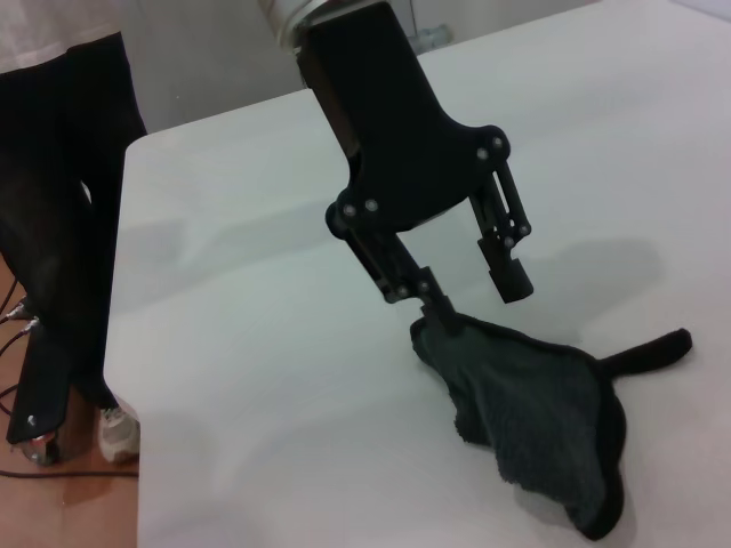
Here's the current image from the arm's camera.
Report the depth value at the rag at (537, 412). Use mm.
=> 322 millimeters
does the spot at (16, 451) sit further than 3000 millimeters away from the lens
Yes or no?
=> no
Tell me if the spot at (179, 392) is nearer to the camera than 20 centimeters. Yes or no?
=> no
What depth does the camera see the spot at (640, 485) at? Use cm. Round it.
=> 30 centimeters
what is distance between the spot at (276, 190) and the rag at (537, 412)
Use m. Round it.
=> 0.32 meters
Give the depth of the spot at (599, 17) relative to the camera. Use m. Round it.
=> 0.75 meters
